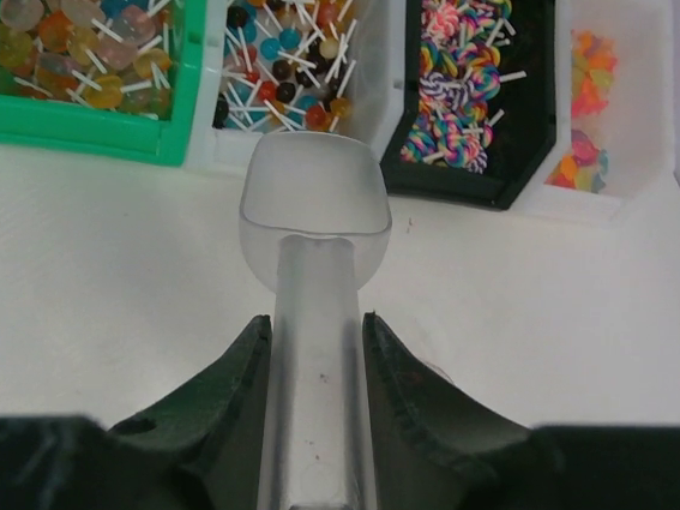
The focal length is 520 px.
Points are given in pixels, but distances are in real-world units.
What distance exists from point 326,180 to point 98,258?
196 mm

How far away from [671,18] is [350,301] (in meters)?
0.42

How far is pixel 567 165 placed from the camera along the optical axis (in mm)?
433

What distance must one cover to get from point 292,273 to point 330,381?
40mm

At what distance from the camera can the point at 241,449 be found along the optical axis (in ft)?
0.26

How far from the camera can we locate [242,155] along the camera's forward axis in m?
0.31

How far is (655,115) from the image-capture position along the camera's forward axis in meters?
0.42

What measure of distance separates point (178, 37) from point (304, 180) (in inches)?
6.43

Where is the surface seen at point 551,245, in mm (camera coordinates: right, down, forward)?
(182, -8, 452)

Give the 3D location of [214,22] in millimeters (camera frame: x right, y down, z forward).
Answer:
(-66, -122, 270)

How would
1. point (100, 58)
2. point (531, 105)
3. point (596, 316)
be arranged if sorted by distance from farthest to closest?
point (596, 316)
point (531, 105)
point (100, 58)

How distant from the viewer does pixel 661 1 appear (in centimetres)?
41.5

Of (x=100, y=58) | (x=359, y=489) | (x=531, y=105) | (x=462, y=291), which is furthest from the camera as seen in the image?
(x=462, y=291)

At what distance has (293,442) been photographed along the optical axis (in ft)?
0.37

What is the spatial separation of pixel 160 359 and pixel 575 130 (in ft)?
1.22

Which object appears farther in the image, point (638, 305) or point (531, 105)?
point (638, 305)

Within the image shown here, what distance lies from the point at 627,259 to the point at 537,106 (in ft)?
0.68

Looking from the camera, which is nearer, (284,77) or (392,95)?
(392,95)

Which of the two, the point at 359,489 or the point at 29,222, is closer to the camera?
the point at 359,489

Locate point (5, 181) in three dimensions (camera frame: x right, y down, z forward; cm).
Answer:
(-19.5, -4.3, 29.4)

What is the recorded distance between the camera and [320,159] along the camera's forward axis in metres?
0.18

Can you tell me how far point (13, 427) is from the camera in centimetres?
3.3

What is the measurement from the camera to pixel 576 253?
0.46 metres
